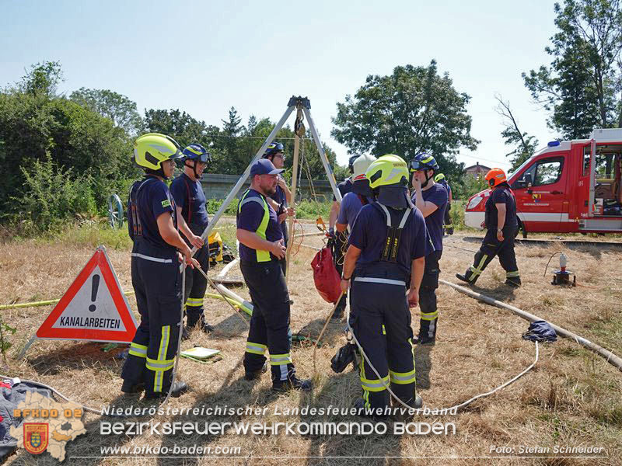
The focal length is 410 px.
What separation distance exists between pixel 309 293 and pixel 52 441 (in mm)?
4437

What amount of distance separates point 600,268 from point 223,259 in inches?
304

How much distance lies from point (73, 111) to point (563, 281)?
46.4 feet

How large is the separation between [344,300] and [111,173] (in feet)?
36.9

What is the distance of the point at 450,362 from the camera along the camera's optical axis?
14.3ft

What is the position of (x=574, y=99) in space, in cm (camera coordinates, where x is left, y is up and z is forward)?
(-1630, 826, 2558)

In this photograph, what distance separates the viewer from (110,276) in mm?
4344

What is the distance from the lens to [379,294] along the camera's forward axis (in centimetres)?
309

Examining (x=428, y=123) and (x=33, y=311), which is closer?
(x=33, y=311)

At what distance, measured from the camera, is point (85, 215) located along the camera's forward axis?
12.0m

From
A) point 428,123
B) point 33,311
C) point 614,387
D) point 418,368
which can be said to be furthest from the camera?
point 428,123

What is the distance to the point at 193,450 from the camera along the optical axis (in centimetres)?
298

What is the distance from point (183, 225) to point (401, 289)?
242 cm

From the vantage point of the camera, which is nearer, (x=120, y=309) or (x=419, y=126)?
(x=120, y=309)

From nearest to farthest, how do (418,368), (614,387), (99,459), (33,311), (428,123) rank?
(99,459)
(614,387)
(418,368)
(33,311)
(428,123)

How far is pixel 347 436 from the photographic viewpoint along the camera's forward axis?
10.3ft

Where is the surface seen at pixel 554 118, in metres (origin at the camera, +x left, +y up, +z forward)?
(-15.67, 7.37, 26.55)

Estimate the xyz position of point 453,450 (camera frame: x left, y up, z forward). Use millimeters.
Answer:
(-1012, -1546, 2928)

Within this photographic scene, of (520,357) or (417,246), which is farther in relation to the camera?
(520,357)

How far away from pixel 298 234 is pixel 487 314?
818cm

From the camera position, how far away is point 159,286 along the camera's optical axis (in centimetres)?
350

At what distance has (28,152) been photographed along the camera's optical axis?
40.0 feet

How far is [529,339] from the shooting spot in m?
4.72
